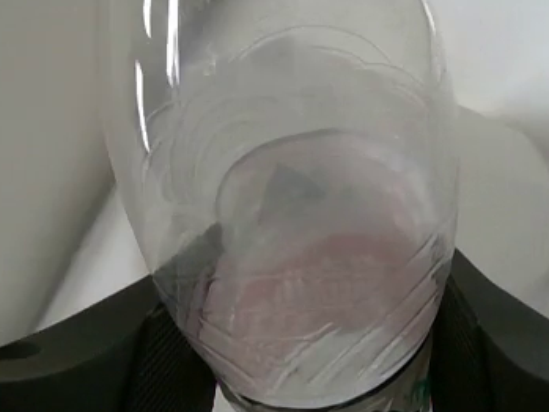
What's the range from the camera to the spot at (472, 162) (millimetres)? The camera is 544 millimetres from the spot at (472, 162).
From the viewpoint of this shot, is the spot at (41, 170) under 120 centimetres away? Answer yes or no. yes
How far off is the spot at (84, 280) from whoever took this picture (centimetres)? Roughly 98.2 centimetres from the viewpoint.
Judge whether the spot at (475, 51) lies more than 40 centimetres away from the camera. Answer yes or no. yes
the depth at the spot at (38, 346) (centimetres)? 8.5 centimetres.
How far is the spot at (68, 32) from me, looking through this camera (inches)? 28.1 inches, roughly.
